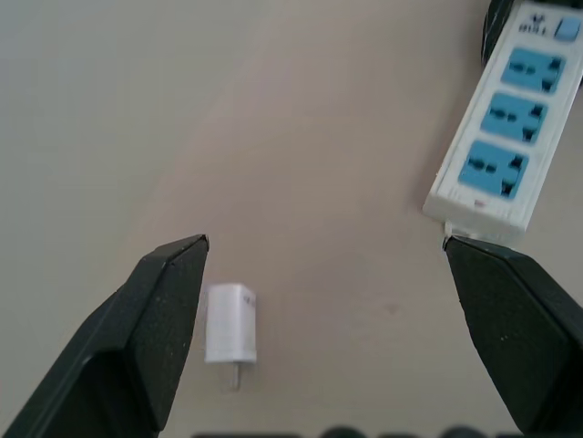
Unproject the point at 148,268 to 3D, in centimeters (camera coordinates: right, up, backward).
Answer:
(-2.9, -1.0, -7.3)

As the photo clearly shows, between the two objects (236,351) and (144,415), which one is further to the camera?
(236,351)

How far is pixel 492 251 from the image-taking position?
3.19 inches

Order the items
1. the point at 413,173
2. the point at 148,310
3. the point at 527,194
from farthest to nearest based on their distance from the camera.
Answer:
the point at 413,173 → the point at 527,194 → the point at 148,310

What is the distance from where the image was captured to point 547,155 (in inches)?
8.50

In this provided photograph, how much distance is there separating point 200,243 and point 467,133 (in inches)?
8.07

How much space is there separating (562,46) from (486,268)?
0.822 ft

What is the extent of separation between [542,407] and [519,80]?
24.3cm

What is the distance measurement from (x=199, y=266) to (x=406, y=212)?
194 millimetres

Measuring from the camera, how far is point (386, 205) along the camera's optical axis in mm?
261

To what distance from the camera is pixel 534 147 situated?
0.219 meters

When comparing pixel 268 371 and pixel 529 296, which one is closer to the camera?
pixel 529 296

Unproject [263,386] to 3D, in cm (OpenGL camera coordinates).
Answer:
(-1.7, -10.8, -23.2)

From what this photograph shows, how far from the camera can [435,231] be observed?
247 mm

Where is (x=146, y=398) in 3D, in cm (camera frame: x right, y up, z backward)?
(-2.6, -3.2, -6.3)

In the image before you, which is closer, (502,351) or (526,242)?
(502,351)

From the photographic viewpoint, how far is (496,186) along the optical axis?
0.712 ft

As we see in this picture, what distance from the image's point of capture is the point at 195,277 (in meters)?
0.092

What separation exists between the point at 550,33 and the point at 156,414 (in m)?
0.324

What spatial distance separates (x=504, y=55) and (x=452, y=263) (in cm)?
22.5

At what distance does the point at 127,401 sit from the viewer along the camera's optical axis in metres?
0.063

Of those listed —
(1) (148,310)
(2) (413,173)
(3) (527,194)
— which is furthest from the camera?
(2) (413,173)

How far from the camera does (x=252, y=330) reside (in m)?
0.240
